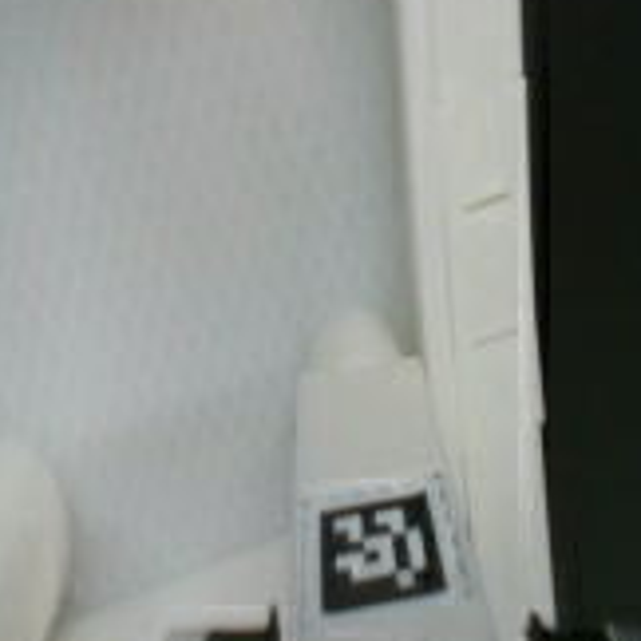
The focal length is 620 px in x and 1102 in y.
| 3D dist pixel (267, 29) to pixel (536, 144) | 7.7 cm |
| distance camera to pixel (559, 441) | 18.9 cm |
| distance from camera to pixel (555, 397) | 18.7 cm |
